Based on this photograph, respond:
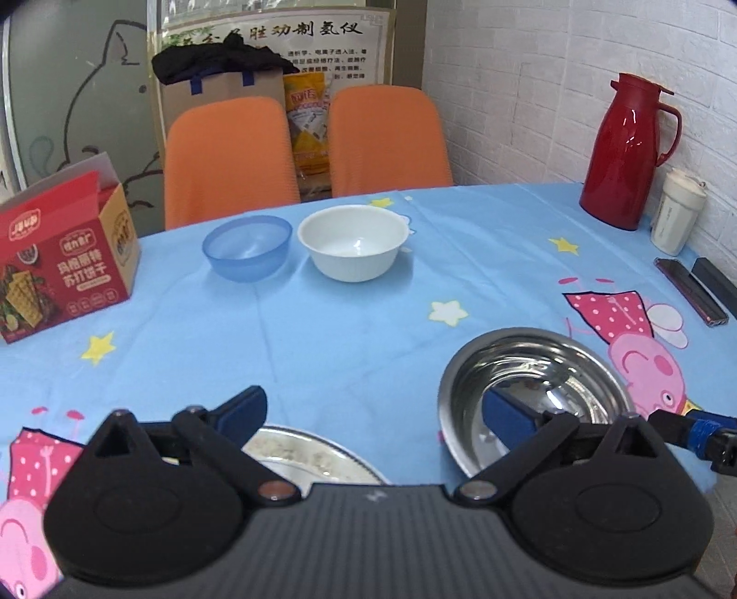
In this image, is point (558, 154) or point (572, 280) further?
point (558, 154)

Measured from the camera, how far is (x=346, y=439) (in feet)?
0.72

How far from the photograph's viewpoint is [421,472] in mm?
204

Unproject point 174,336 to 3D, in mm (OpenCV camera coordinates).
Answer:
(-196, 28, 284)

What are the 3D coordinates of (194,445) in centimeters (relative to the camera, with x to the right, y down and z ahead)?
(-4.7, 3.5, 7.3)

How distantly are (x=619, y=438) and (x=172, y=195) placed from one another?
0.97 m

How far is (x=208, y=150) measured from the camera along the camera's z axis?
739 millimetres

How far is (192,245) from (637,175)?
2.395 feet

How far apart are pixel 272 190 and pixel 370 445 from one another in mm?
759

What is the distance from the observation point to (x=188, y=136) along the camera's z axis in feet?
2.33

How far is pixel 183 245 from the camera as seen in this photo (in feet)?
1.35

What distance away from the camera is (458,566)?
4.0 centimetres

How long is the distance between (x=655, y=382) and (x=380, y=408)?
273 millimetres

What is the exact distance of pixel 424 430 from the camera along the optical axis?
22.9cm

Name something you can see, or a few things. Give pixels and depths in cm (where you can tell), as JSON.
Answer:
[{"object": "blue plastic bowl", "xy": [247, 247], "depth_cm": 38.6}, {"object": "red thermos", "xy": [628, 151], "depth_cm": 43.9}, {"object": "steel bowl", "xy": [534, 382], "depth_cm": 23.3}, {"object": "white cup", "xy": [677, 212]}, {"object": "red biscuit box", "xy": [59, 267]}, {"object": "patterned plate", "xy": [304, 454], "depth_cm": 18.0}]

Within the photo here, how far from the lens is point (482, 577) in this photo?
3.7 cm

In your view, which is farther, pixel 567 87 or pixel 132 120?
pixel 132 120

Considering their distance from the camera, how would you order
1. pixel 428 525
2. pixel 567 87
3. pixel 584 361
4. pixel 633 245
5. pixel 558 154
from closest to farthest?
pixel 428 525 < pixel 584 361 < pixel 633 245 < pixel 567 87 < pixel 558 154
